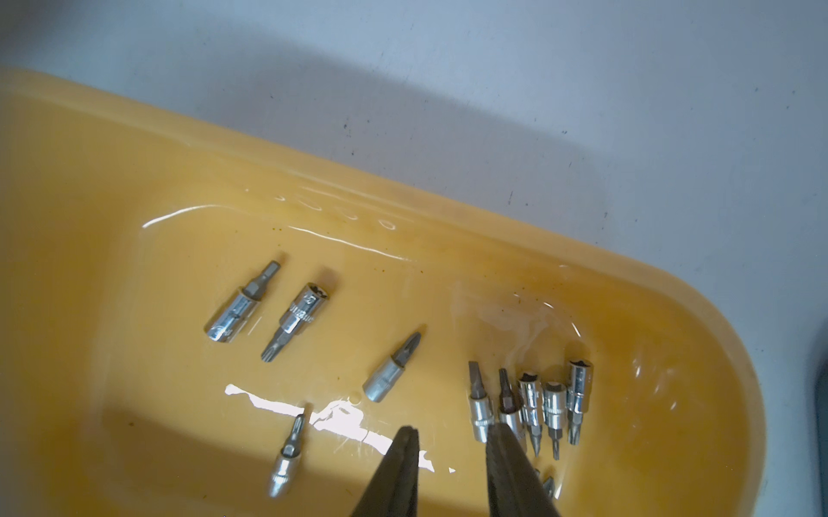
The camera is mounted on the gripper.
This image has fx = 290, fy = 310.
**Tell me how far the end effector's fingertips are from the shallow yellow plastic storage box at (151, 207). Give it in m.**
0.149

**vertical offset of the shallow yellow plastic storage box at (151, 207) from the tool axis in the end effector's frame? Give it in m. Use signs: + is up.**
0.053

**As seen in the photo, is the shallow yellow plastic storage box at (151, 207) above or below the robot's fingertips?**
above

